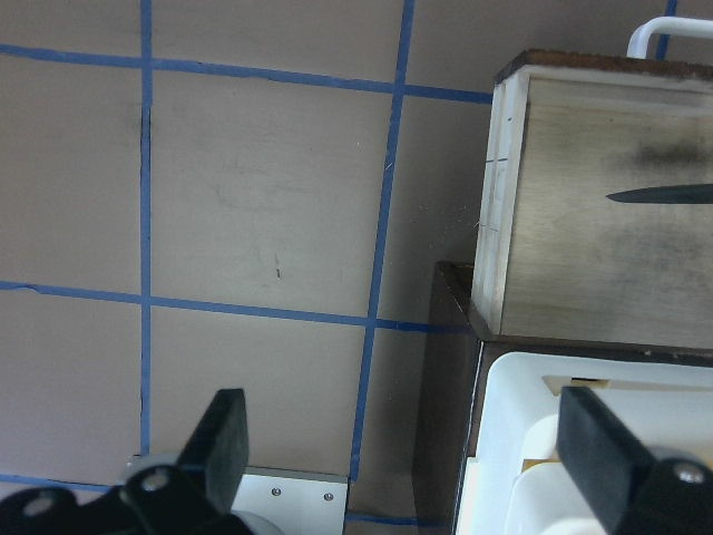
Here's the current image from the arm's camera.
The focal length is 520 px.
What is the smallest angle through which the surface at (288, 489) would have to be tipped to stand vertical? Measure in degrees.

89°.

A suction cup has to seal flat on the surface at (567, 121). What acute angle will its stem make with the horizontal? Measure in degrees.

81°.

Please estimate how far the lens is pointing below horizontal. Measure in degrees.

76°.

